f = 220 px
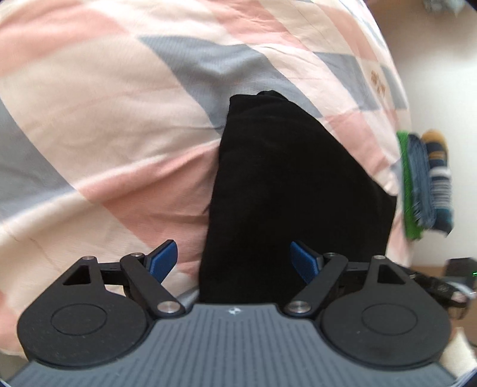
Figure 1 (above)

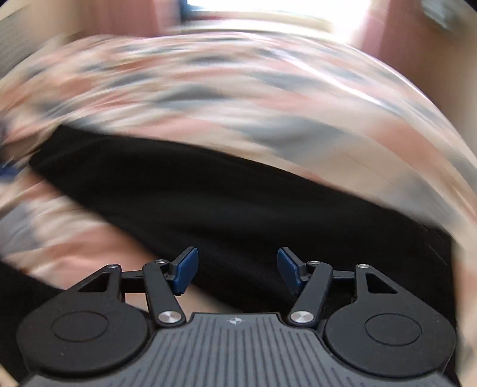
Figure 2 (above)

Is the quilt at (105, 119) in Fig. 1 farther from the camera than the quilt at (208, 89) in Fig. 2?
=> No.
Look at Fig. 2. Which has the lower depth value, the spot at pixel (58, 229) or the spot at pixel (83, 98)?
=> The spot at pixel (58, 229).
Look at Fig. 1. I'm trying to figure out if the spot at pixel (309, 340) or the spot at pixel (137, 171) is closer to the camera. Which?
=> The spot at pixel (309, 340).
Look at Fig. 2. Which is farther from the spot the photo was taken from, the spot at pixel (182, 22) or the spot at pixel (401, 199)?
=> The spot at pixel (182, 22).
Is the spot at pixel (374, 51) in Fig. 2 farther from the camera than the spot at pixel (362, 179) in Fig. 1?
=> Yes.
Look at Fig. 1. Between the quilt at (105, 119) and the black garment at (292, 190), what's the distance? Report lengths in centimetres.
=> 14.7 centimetres.
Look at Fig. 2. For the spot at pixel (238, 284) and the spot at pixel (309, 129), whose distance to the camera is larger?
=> The spot at pixel (309, 129).
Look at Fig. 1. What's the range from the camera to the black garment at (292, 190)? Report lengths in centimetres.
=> 16.3 centimetres.
